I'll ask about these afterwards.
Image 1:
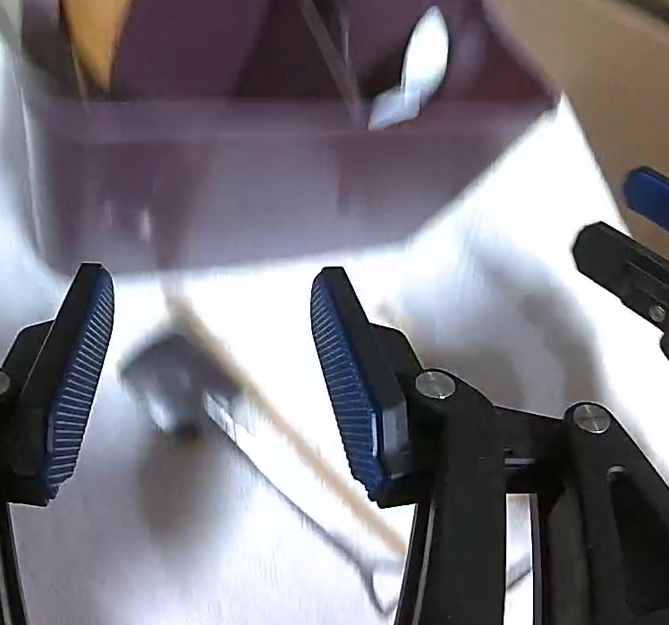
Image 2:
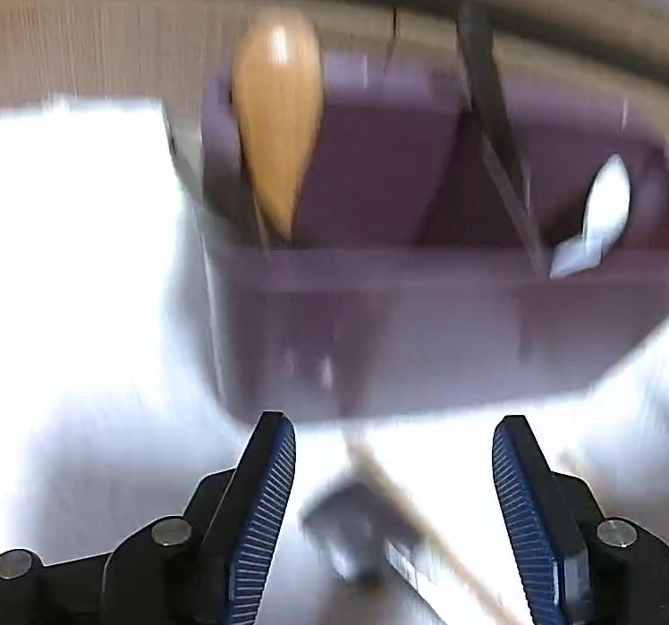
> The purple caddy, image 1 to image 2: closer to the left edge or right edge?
right edge
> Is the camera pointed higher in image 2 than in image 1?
yes
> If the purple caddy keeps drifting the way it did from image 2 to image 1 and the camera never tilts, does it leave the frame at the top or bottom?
top
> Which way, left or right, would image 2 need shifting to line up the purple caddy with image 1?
left
